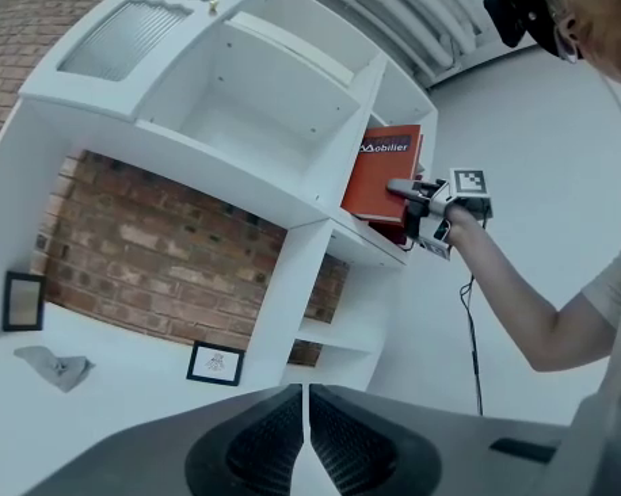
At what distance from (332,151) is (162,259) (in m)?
0.571

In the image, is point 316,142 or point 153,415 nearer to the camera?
point 153,415

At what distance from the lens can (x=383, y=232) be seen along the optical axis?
55.9 cm

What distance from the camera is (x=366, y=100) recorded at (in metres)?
0.501

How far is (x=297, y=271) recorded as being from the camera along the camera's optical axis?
47.5 centimetres

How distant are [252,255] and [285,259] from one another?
0.505 ft

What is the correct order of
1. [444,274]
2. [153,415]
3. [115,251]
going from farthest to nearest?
[444,274]
[115,251]
[153,415]

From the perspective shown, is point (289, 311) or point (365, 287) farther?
point (365, 287)

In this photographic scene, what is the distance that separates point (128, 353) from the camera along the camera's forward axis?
38.1cm

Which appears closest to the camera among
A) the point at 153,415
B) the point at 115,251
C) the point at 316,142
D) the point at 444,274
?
the point at 153,415

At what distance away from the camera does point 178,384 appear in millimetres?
396

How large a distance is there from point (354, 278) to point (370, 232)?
258 millimetres

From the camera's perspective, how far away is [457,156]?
0.920 m

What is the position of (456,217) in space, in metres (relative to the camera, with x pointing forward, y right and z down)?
(0.315, 0.247, -0.060)

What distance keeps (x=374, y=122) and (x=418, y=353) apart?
836mm

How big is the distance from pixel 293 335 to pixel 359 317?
29.5 centimetres

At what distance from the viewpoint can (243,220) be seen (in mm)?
647

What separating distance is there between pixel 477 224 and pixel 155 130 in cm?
56.2

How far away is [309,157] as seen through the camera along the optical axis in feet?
2.173

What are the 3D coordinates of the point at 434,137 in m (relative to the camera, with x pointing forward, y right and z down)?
(0.657, 0.440, -0.411)

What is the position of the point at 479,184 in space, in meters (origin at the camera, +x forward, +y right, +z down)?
(0.290, 0.278, -0.115)

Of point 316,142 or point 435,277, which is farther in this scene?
point 435,277

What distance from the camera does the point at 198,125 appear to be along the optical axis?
1.715 ft
